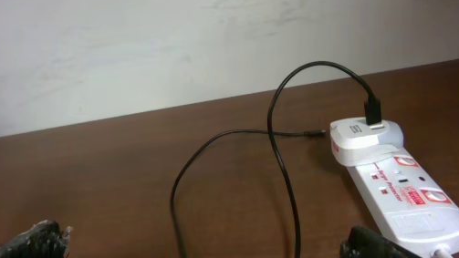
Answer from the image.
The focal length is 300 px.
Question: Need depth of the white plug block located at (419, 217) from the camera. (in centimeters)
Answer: It's roughly 25.2 centimeters from the lens.

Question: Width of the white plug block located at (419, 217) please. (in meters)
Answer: About 0.102 meters, judging by the image.

